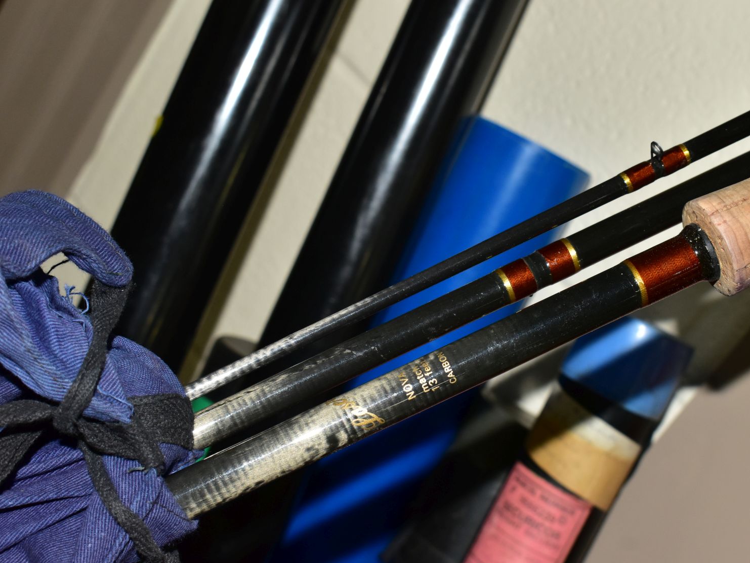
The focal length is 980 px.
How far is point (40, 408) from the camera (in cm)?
26.4
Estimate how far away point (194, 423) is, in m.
0.287
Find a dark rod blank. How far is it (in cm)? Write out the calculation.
Position in the image: (441, 374)
Edge pixels: (177, 497), (710, 251)
Span in pixels = sqrt((710 - 177)**2 + (497 - 251)**2) = 587 px
Physical span ~ 17.1 cm
Depth = focal length * physical span / span in pixels = 980 * 17.1 / 587 = 28.5 cm
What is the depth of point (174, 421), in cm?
28.1
